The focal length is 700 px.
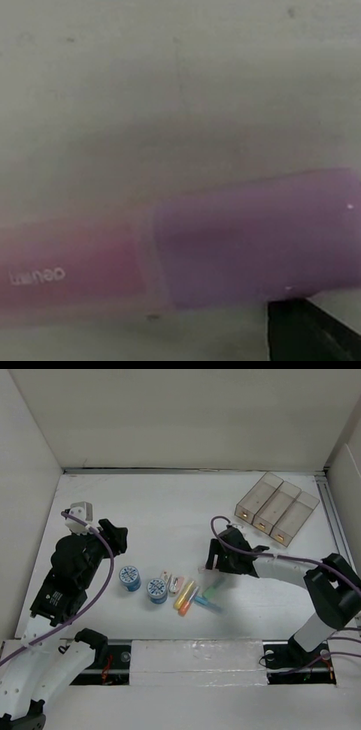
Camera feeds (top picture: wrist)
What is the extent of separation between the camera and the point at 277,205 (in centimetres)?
13.8

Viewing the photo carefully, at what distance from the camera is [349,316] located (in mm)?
149

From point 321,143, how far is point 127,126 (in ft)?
0.133

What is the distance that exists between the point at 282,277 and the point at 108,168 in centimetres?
4.5

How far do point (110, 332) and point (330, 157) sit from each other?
65 millimetres

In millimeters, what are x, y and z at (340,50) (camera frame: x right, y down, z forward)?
(31, -25, 138)

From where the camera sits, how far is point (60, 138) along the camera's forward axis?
155 mm

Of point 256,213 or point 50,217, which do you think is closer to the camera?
point 256,213

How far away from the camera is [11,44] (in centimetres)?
15.3

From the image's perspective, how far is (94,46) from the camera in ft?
0.487

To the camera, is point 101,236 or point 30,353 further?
point 30,353

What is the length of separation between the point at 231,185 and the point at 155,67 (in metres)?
0.029

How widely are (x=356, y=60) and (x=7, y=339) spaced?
0.104 m

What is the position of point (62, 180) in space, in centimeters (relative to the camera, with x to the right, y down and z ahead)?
(-2.7, 0.0, 15.7)

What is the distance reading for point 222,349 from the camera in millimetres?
158

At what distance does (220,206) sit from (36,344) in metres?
0.062

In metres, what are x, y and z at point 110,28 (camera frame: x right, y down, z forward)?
(-0.015, -0.032, 0.147)

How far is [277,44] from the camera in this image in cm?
14.0

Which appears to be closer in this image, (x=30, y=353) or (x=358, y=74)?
(x=358, y=74)

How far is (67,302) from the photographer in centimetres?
15.1

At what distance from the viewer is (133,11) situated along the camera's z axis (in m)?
0.145
